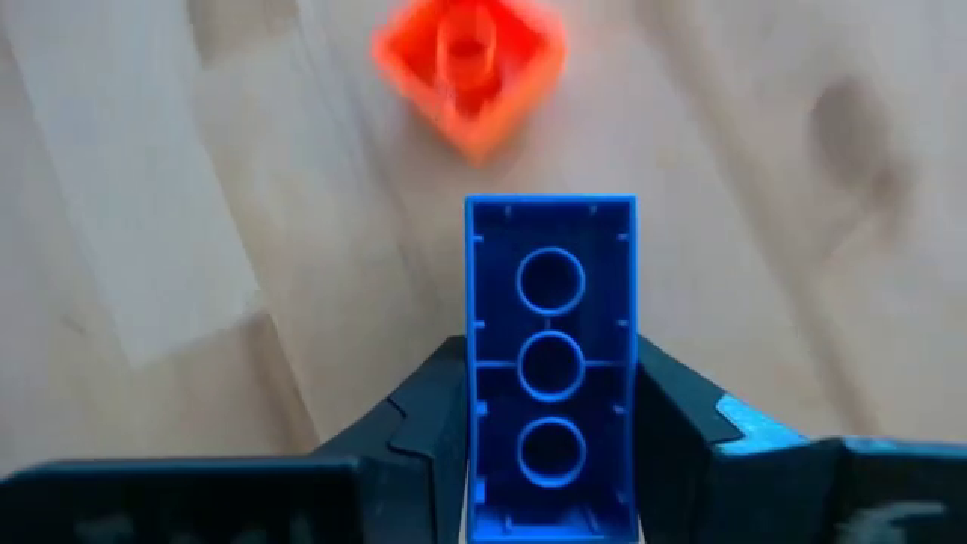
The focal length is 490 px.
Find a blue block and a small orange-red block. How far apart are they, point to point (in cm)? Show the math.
Blue block: at (552, 319), depth ~ 8.9 cm
Small orange-red block: at (469, 53), depth ~ 10.6 cm
Offset in the image plane ~ 5.9 cm
Depth offset = 10.6 - 8.9 = 1.7 cm
Total distance = sqrt(offset in the image plane**2 + depth offset**2) = sqrt(5.9**2 + 1.7**2) = 6.1 cm
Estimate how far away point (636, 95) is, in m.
0.122
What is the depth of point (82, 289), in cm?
13.3
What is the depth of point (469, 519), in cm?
8.4
